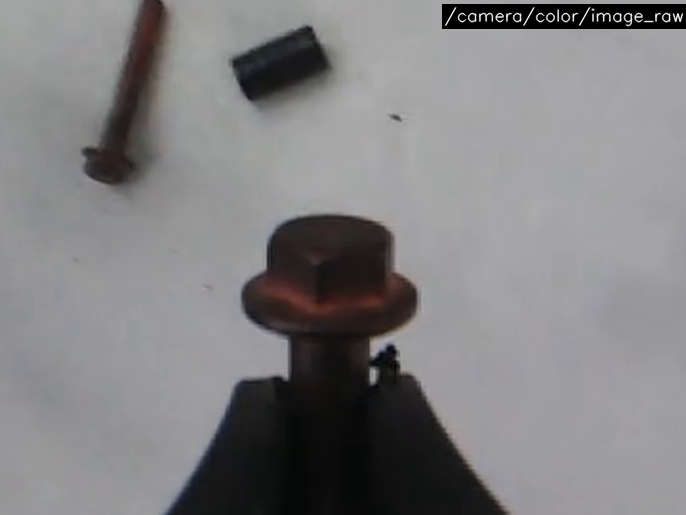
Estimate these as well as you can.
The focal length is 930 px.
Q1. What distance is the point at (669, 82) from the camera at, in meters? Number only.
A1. 0.341

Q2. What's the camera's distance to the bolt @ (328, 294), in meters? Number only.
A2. 0.101

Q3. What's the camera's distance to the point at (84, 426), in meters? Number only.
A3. 0.347

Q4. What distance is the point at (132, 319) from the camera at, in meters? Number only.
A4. 0.350

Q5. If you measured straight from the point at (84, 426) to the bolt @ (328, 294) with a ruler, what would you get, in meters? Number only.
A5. 0.269

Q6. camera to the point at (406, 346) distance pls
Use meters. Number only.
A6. 0.338

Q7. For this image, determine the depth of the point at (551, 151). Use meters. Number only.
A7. 0.342

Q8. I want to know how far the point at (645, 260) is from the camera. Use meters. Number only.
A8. 0.334

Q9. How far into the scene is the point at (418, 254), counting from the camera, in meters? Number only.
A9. 0.342

